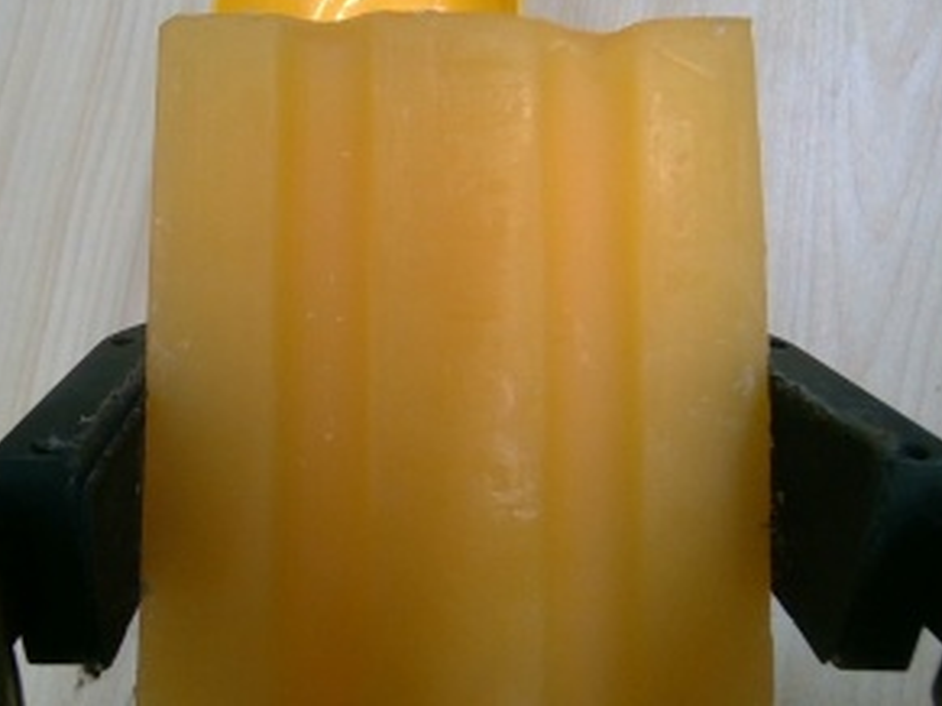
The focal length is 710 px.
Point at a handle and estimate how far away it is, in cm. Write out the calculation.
Location: (451, 367)
Opposite edges: (150, 359), (768, 359)
Apparent size = 768 − 150 = 618 px
Real size ≈ 6.6 cm
Depth = focal length × real size ÷ apparent size = 710 × 6.6 ÷ 618 = 7.6 cm
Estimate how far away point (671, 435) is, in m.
0.073
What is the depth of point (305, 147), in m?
0.075
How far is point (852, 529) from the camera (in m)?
0.068
